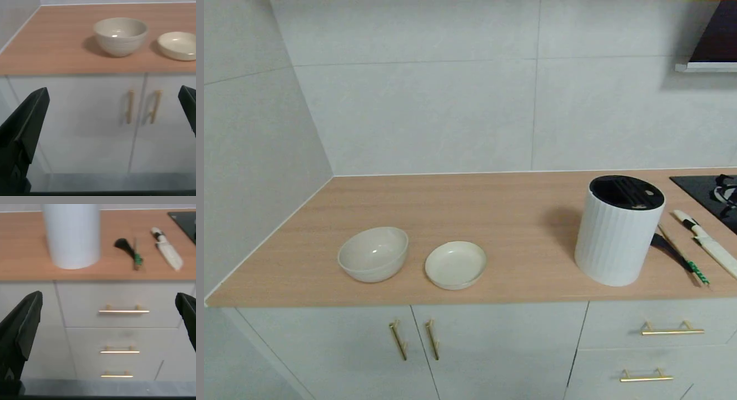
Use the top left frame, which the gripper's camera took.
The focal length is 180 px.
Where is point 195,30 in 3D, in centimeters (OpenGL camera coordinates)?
(37.2, 25.6, -66.0)

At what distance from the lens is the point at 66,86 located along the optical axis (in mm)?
503

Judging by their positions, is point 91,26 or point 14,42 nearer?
point 14,42

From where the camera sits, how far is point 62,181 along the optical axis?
1022mm

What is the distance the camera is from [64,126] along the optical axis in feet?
2.095

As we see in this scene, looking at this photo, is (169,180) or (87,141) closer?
(87,141)

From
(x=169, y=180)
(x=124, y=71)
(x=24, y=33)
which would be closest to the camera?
(x=124, y=71)

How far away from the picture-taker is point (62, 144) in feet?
2.405

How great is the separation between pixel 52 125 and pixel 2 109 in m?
0.183

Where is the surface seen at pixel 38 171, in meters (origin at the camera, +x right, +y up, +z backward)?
(-0.282, -0.349, -0.840)

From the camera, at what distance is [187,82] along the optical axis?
0.485 m

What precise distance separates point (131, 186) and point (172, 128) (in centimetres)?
53.5

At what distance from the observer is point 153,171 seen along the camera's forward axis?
0.924 metres

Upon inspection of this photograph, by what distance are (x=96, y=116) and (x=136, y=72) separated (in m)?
0.214

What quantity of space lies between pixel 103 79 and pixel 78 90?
0.083 m

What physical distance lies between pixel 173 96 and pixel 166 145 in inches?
11.10

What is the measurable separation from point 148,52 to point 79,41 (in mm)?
226

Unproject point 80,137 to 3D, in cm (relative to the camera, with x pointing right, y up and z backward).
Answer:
(-6.7, -15.4, -69.2)

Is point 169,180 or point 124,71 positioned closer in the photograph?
point 124,71

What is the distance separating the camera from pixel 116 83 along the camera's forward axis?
0.494 metres

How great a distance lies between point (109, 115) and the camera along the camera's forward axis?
1.943 ft

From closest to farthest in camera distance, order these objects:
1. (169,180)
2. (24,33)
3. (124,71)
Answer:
(124,71) < (24,33) < (169,180)

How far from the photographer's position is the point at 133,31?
542 millimetres
